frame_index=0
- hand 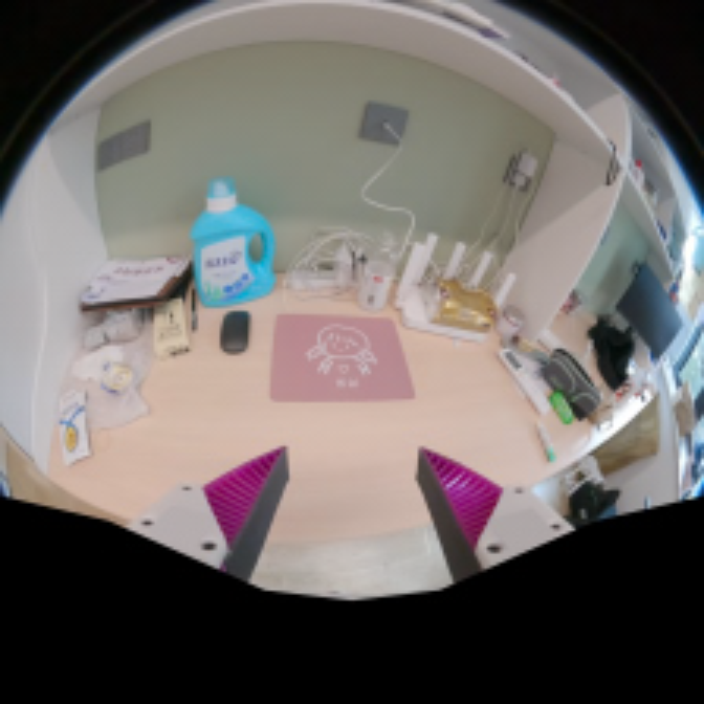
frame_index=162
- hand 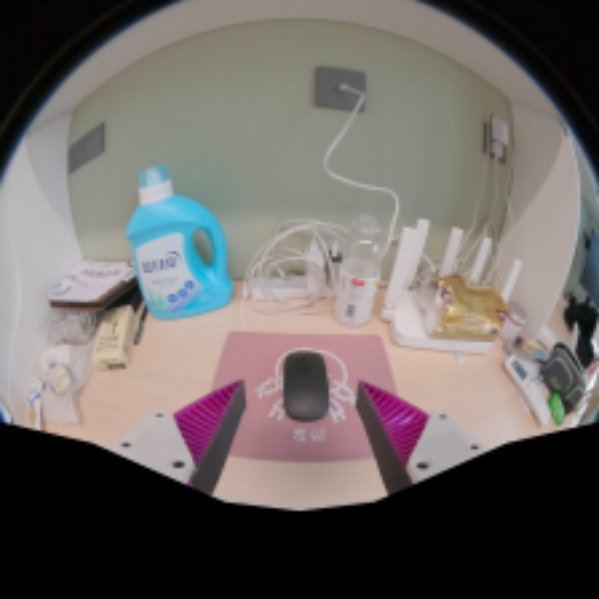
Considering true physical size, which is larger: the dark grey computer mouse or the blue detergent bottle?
The blue detergent bottle.
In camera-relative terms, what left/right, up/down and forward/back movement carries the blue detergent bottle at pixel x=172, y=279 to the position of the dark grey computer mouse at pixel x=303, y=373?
Right: 22.0 cm, down: 12.9 cm, back: 5.9 cm.
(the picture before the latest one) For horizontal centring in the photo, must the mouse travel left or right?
Right.
